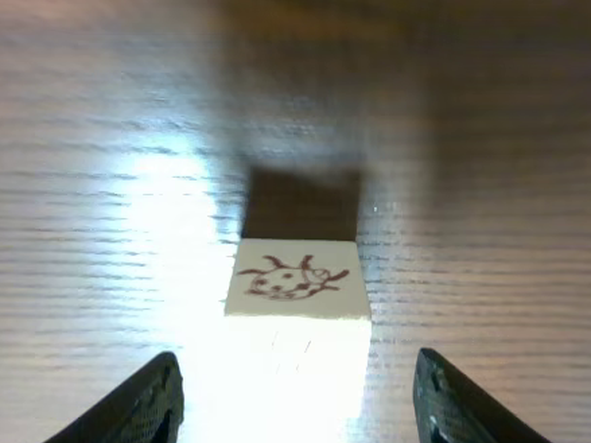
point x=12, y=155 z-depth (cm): 10.4
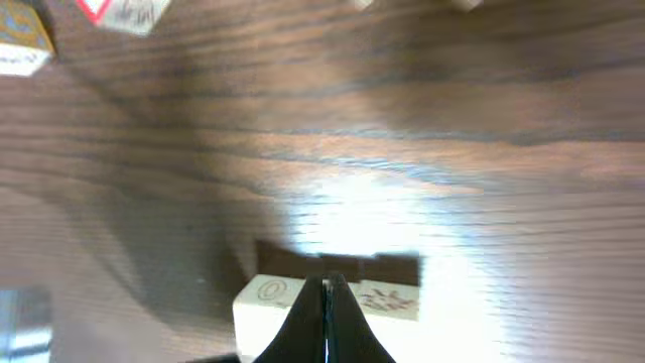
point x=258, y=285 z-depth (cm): 17.9
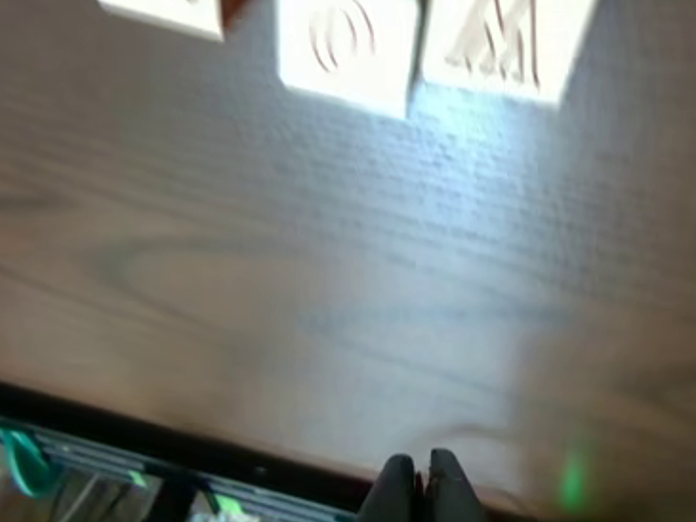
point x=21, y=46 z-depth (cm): 20.4
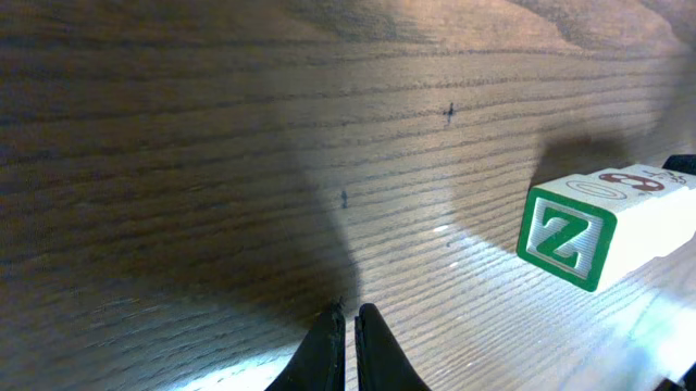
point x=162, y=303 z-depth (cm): 7.0
